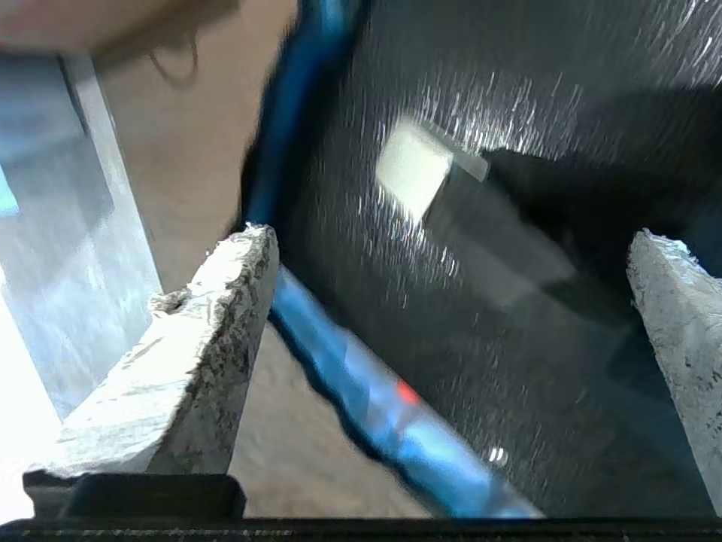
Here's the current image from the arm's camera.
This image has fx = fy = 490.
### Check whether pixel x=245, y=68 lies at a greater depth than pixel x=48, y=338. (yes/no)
No.

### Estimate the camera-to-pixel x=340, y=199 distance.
36.7 centimetres.

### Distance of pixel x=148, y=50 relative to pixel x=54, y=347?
63.3 centimetres.

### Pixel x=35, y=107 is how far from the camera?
54.1 centimetres.

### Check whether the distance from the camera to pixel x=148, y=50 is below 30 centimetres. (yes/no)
No.

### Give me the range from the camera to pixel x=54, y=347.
89.9 centimetres.

